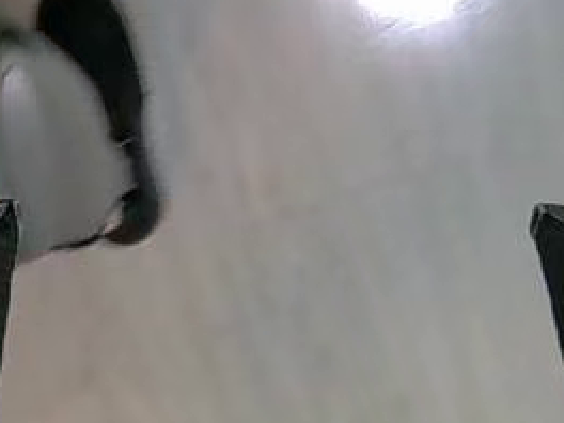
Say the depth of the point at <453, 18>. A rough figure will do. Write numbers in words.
Six hundred six millimetres.
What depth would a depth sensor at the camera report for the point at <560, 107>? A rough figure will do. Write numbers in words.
Six hundred twenty-three millimetres.
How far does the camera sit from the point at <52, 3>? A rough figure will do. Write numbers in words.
Five hundred seventy-eight millimetres.
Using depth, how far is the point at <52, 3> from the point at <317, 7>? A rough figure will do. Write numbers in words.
One hundred eighty-six millimetres.
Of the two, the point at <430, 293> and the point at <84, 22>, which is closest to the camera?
The point at <84, 22>.
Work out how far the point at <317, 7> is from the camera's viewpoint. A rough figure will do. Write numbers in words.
Six hundred five millimetres.
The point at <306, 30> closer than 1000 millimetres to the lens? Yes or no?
Yes.
